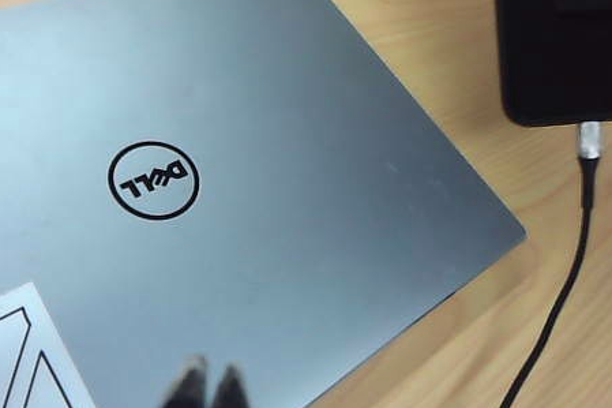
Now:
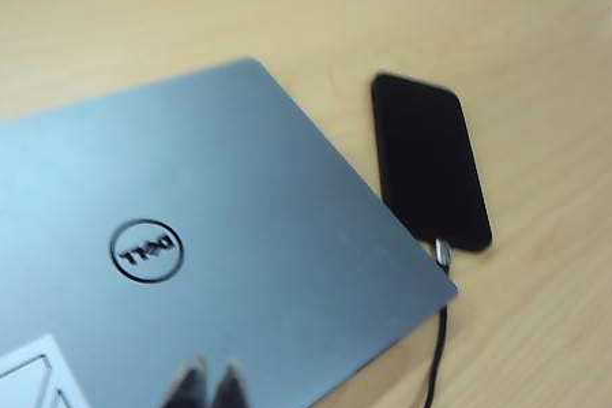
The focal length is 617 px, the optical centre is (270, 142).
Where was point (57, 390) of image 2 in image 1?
[40, 353]
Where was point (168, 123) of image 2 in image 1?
[180, 25]
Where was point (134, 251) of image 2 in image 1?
[138, 180]
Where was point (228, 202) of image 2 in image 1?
[252, 123]
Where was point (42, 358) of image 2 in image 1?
[22, 311]
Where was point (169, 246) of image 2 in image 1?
[181, 174]
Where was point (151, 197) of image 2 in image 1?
[159, 115]
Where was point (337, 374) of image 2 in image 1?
[382, 334]
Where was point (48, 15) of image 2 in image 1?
out of view
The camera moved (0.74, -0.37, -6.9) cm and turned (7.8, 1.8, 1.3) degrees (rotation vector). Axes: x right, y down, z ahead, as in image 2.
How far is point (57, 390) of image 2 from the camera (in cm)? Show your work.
In image 1: (40, 353)
Lens distortion: small
Without the rotation = (40, 353) rotated by (-7.8, -1.8, -1.3) degrees = (9, 461)
Shift in y = 461 - 390 = 71 px
Pixels from centre = 461 - 142 = 319 px
Depth = (focal length * move down - pixels from centre * move ahead) / shift = (617 * (-0.37) - 319 * (-6.9)) / 71 = (-228.29 - (-2201.1)) / 71 = 1972.81 / 71 = 27.8 cm
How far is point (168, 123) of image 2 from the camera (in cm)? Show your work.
In image 1: (180, 25)
Lens distortion: small
Without the rotation = (180, 25) rotated by (-7.8, -1.8, -1.3) degrees = (160, 112)
Shift in y = 112 - 123 = -11 px
Pixels from centre = 112 - 142 = -30 px
Depth = (focal length * move down - pixels from centre * move ahead) / shift = (617 * (-0.37) - (-30) * (-6.9)) / (-11) = (-228.29 - 207) / (-11) = -435.29 / (-11) = 39.6 cm
